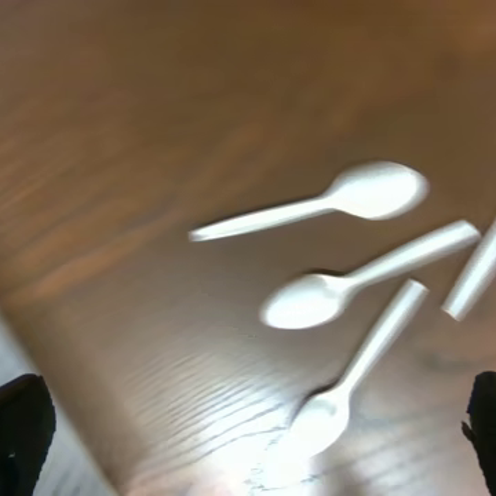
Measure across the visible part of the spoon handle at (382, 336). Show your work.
Real size ≈ 10.3 cm
Edges: (344, 392), (419, 283)
Apparent size = sqrt((419 - 344)^2 + (392 - 283)^2) = 132 px
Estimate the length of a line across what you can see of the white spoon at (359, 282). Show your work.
Real size ≈ 17.2 cm
Edges: (261, 318), (474, 242)
Apparent size = sqrt((474 - 261)^2 + (318 - 242)^2) = 226 px
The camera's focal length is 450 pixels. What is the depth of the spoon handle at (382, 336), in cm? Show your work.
Depth = focal length * real size / apparent size = 450 * 10.3 / 132 = 35.1 cm
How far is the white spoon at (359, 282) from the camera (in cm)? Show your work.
Depth = focal length * real size / apparent size = 450 * 17.2 / 226 = 34.2 cm
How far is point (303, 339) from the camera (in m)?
0.347
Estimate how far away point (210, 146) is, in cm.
32.9
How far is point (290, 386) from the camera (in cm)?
35.1
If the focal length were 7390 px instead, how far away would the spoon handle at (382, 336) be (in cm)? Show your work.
Depth = focal length * real size / apparent size = 7390 * 10.3 / 132 = 576.6 cm
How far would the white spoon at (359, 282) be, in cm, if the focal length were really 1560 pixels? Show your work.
Depth = focal length * real size / apparent size = 1560 * 17.2 / 226 = 118.7 cm
